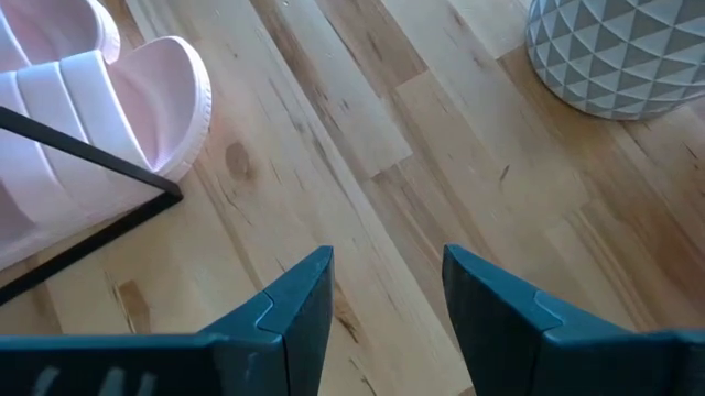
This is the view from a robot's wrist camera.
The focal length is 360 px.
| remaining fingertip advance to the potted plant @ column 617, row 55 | 109 millimeters |
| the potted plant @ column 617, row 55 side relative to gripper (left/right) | Right |
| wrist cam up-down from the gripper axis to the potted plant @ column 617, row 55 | Up: 61 millimeters |
